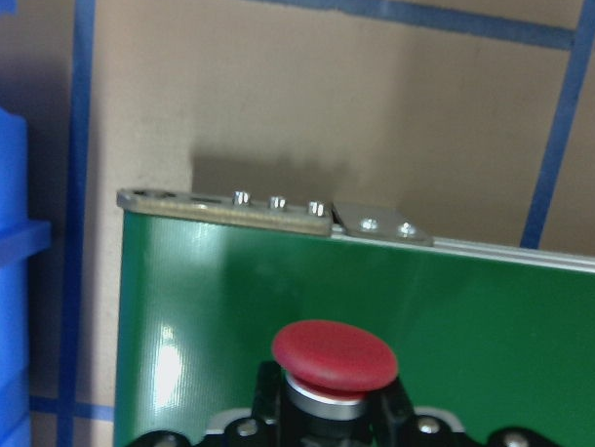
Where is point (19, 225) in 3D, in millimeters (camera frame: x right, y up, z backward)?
(-135, -1, -220)

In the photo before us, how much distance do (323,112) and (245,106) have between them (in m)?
0.04

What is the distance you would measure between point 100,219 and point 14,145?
0.172ft

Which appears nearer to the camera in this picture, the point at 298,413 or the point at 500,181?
the point at 298,413

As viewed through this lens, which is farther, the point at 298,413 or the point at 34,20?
the point at 34,20

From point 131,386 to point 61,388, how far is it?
106 mm

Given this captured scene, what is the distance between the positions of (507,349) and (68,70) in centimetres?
23.7

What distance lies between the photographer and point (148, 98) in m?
0.23

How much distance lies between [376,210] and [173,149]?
0.353ft

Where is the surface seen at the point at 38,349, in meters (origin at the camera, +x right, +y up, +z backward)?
(-0.147, -0.072, -0.255)

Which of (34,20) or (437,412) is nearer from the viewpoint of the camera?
(437,412)

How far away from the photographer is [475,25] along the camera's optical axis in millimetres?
218

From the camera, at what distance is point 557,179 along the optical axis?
23.3 cm

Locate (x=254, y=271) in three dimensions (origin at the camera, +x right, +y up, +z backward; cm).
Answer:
(-1.7, -1.8, -17.2)

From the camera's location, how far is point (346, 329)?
6.24 inches

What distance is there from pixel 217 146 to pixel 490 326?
151 millimetres

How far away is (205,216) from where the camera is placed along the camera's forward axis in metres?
0.17

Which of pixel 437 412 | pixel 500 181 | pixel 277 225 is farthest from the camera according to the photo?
pixel 500 181

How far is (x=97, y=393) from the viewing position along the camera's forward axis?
26.1 centimetres

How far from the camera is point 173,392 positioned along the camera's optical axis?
184 mm

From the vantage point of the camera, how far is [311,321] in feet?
0.54

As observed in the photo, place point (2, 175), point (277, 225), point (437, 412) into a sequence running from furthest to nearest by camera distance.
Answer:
point (2, 175)
point (277, 225)
point (437, 412)

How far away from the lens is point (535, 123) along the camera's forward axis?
0.23 metres
